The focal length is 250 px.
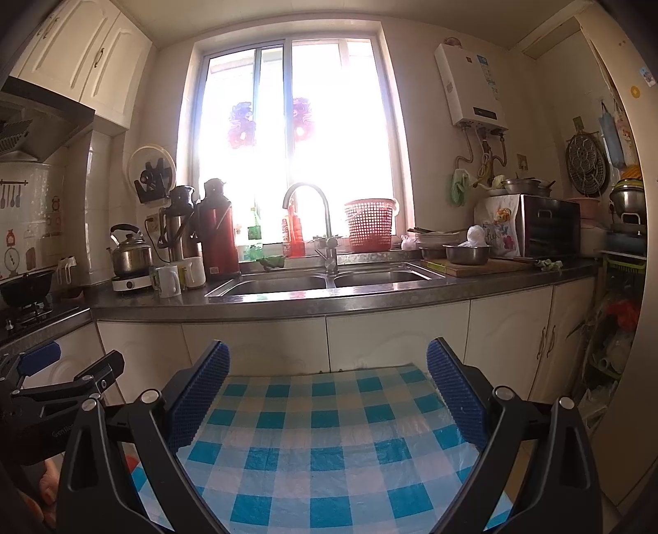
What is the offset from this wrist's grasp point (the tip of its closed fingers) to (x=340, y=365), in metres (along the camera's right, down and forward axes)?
(0.025, 0.208, 0.510)

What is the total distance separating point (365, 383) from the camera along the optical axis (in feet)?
1.881

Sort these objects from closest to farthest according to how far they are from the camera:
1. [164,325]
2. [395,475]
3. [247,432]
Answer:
[395,475] < [247,432] < [164,325]

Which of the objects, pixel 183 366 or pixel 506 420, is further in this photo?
pixel 183 366

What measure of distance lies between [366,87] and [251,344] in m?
1.382

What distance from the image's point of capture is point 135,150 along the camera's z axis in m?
0.946

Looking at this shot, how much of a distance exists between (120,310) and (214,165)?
2.989 ft

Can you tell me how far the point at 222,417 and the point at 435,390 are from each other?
475mm

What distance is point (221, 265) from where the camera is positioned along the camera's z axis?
945 millimetres

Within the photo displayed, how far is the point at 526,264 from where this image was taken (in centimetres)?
68.5

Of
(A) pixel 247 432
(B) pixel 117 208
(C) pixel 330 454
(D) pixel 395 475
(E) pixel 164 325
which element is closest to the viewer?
(D) pixel 395 475

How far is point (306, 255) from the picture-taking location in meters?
1.165

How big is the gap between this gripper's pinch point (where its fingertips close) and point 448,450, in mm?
378

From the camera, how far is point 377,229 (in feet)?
3.463

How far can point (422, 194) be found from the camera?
3.576ft

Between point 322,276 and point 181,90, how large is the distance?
1.280 meters

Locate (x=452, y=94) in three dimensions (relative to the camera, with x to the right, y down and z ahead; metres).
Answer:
(0.616, -0.908, 0.942)

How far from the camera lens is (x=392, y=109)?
1132 millimetres

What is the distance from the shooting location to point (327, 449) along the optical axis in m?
0.363

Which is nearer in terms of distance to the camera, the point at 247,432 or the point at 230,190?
the point at 247,432

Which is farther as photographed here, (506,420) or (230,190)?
(230,190)

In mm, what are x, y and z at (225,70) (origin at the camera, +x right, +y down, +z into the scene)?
(-649, -1242, 1082)

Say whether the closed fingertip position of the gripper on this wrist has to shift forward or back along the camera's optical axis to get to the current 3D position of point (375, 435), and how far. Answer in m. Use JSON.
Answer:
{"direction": "forward", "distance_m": 0.261}

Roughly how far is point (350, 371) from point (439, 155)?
3.429 feet

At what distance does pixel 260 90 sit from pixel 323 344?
1354 mm

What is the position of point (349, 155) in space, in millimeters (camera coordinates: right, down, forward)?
(95, -597, 1189)

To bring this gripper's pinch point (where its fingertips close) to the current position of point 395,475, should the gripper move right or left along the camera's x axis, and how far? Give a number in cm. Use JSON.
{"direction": "right", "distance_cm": 9.8}
